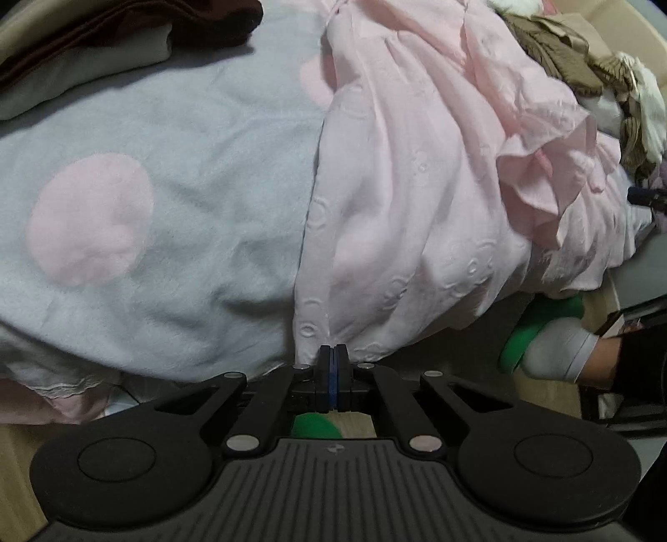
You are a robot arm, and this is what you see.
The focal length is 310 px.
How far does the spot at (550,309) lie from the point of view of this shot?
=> around 45.9 centimeters
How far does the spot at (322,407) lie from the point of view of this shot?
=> around 10.0 centimeters
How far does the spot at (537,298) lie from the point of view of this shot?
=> around 48.2 centimeters
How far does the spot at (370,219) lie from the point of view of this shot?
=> around 16.2 centimeters
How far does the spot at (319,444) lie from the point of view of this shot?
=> around 6.1 centimeters
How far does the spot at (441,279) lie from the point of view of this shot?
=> around 17.8 centimeters
